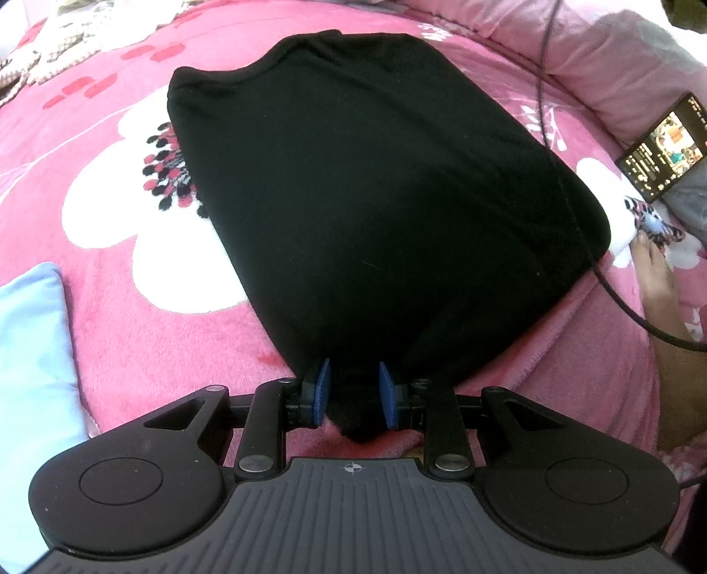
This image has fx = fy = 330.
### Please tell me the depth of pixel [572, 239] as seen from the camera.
About 18.5 centimeters.

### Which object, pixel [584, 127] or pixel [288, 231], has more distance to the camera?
My answer is pixel [584, 127].

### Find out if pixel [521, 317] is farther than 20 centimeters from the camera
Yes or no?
No

